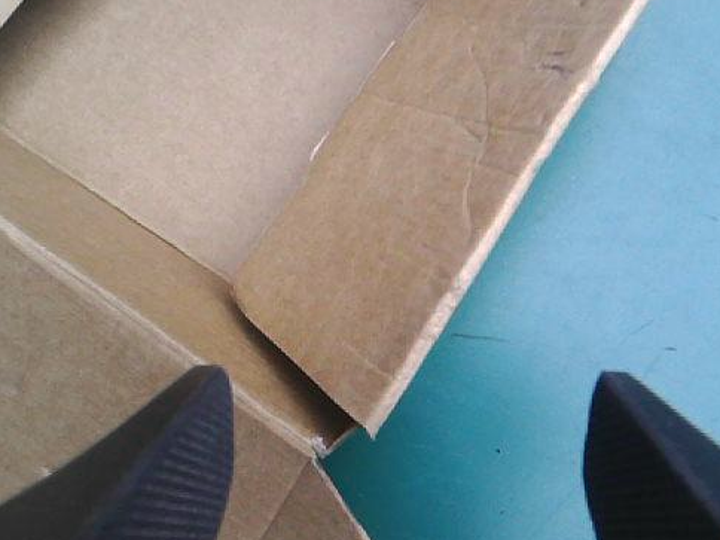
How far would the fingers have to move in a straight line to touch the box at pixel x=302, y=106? 8.4 inches
